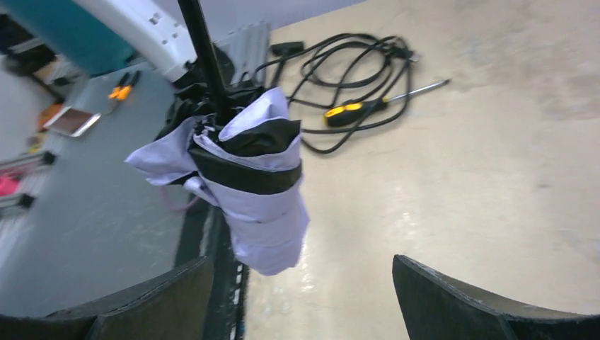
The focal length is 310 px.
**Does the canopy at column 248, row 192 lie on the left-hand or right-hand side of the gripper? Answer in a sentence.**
To center on the canopy at column 248, row 192, the arm must translate left.

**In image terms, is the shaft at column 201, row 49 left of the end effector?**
Yes.

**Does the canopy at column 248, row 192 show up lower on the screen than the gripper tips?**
No.

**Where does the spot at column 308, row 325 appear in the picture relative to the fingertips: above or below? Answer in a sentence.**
In the picture, the spot at column 308, row 325 is below the fingertips.

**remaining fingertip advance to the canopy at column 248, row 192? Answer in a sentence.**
The along-axis distance from the fingertips to the canopy at column 248, row 192 works out to 3.8 cm.

